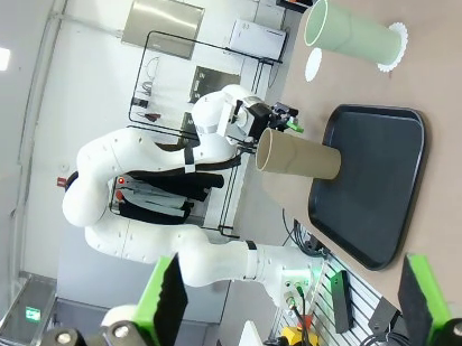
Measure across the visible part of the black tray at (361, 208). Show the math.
Real size ≈ 26.5 cm
Opposite edges: (348, 252), (384, 107)
Size in pixels = √((384 − 348)² + (252 − 107)²) = 149 px
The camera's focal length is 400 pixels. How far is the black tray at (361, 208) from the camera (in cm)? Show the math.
Depth = focal length × real size ÷ size in pixels = 400 × 26.5 ÷ 149 = 71.1 cm
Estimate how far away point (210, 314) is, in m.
4.562
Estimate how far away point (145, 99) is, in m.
4.362
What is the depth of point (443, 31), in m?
0.570
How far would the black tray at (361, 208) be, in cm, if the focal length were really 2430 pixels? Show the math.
Depth = focal length × real size ÷ size in pixels = 2430 × 26.5 ÷ 149 = 432.2 cm
